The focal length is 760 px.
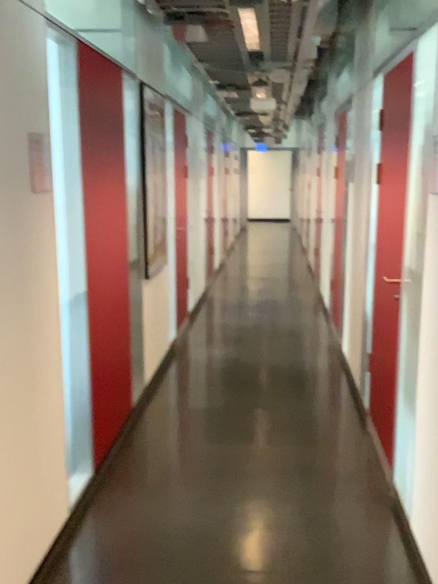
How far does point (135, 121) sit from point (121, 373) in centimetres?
168

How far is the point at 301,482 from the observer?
3862 mm

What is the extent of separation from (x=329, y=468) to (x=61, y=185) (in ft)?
6.68

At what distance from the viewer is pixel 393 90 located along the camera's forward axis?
3554 mm

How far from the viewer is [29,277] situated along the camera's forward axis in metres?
2.81

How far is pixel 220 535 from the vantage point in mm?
3275

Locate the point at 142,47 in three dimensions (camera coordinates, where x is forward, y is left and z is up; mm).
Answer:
(5029, 497, 1590)

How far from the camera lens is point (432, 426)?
2708 mm

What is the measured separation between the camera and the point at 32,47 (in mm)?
2830

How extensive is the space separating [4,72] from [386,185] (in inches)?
74.5

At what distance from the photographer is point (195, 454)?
13.9ft

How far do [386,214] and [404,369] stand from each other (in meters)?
0.76

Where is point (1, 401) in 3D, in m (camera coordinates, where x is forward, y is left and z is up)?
(2.53, 0.73, -0.37)

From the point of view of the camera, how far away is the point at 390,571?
2971 mm

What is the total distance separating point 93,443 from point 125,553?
0.85 metres

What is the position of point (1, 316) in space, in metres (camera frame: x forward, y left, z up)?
(2.51, 0.72, -0.08)

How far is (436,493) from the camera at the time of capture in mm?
2606
